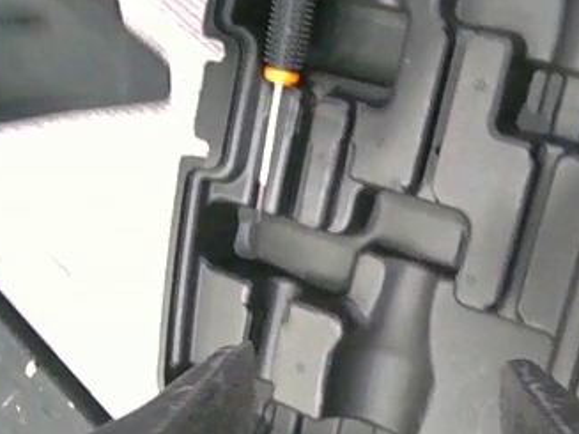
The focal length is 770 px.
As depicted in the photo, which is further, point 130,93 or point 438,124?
point 438,124

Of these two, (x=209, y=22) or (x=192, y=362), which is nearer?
(x=209, y=22)

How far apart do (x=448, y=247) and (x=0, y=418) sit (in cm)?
26.0

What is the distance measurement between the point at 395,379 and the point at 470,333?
34 millimetres

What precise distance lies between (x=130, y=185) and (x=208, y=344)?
8.8cm

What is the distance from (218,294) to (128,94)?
0.317 feet

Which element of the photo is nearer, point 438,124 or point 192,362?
point 438,124

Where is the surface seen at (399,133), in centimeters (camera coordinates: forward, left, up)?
(23.7, -3.4, 2.5)

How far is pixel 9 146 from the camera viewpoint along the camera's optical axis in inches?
14.83

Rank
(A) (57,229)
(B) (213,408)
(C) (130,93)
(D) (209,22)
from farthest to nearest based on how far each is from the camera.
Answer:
1. (A) (57,229)
2. (D) (209,22)
3. (C) (130,93)
4. (B) (213,408)

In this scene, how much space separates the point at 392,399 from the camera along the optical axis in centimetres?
25.1

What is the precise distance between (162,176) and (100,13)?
0.454ft

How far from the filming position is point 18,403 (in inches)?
15.00

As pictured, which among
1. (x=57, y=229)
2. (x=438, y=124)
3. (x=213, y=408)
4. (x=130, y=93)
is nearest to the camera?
(x=213, y=408)

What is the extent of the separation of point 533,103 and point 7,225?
261 mm

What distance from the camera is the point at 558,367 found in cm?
21.0

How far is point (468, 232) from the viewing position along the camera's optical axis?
22.6cm

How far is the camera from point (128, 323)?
13.33 inches

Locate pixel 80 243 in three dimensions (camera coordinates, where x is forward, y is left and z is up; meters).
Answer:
(0.353, 0.091, -0.013)

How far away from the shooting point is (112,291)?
13.50 inches

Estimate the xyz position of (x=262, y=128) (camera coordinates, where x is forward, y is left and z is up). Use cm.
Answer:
(26.5, 0.8, 2.9)

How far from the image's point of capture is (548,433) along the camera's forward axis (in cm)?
9.5

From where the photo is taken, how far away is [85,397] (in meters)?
0.361
